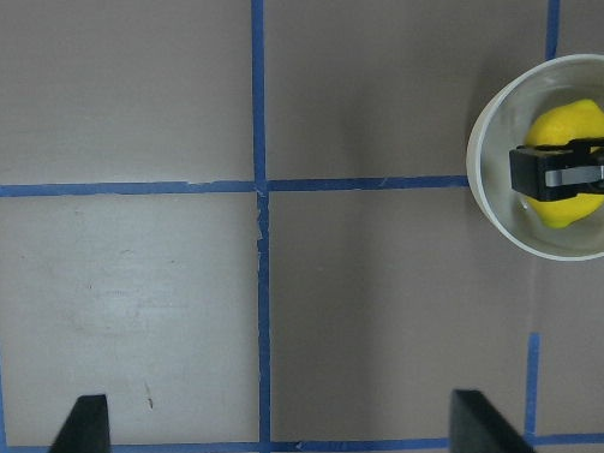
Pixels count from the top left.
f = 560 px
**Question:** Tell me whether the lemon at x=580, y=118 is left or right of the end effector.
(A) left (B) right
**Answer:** B

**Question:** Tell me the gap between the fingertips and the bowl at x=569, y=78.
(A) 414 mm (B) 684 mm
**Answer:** A

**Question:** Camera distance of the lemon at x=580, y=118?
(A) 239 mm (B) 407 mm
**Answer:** B

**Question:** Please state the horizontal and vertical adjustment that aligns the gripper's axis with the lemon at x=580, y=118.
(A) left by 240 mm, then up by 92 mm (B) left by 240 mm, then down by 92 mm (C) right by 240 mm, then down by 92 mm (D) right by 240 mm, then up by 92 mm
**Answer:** D

